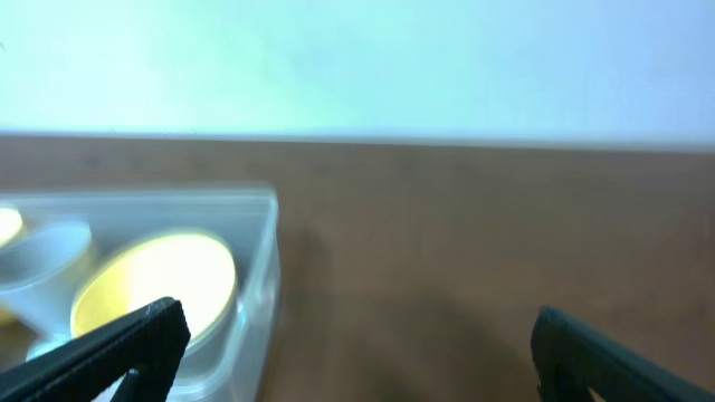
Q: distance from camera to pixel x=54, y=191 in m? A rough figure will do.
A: 0.53
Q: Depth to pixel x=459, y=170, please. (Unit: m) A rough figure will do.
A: 0.54
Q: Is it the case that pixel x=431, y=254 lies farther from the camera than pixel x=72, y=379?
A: yes
